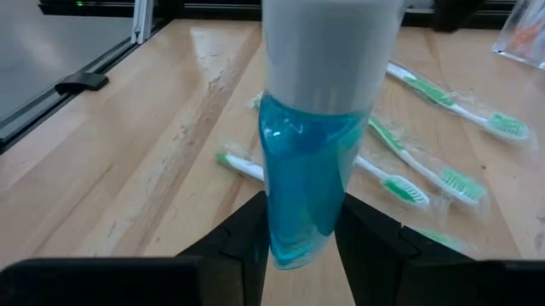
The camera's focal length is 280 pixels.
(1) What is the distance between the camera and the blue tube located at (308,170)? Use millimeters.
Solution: 63 mm
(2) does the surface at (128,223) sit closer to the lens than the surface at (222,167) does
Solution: yep
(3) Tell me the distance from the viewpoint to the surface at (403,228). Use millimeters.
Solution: 73 mm
